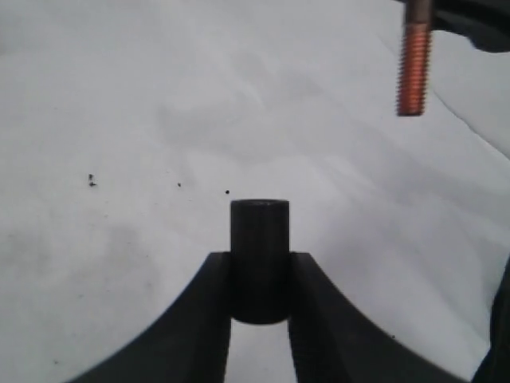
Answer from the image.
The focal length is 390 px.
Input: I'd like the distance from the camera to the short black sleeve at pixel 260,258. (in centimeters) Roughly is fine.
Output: 11 cm
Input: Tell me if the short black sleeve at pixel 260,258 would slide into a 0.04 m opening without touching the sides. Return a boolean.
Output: true
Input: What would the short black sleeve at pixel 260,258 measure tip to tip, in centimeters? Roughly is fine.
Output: 3 cm
